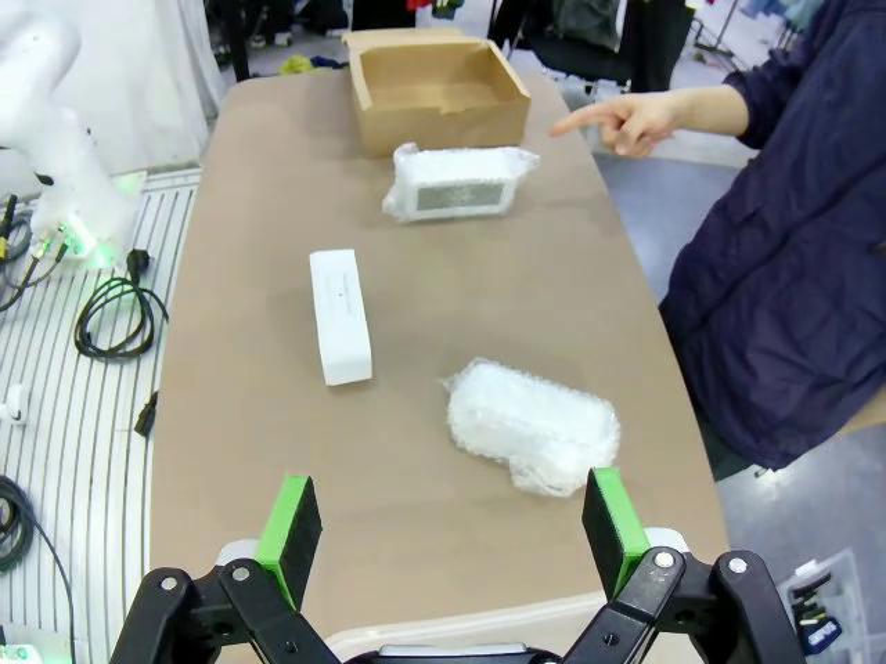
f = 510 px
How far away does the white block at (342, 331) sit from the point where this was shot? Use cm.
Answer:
It's roughly 46.8 cm from the lens.
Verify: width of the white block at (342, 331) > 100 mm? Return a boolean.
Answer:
False
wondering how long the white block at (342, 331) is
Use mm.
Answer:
Roughly 138 mm.
